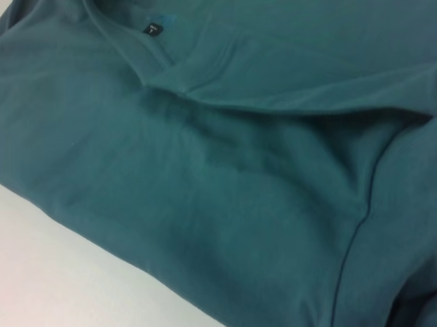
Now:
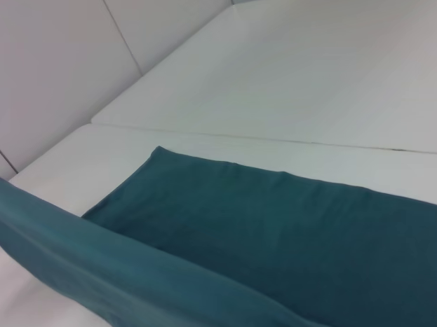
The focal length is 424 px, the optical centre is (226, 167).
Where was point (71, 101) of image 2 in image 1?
out of view
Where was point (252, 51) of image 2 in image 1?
out of view
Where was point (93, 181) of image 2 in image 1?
out of view
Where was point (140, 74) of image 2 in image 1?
out of view
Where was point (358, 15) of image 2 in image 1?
out of view
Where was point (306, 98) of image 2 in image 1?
out of view
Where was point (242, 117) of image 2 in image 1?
out of view
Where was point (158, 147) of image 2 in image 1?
out of view
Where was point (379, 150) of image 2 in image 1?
out of view
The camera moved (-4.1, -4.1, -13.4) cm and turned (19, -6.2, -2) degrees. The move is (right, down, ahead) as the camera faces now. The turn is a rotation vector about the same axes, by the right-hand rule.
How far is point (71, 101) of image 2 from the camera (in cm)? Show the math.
Same point in image 1: out of view, so can't triangulate
Estimated depth ≈ 97.2 cm
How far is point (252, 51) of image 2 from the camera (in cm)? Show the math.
Same point in image 1: out of view, so can't triangulate
Estimated depth ≈ 92.4 cm
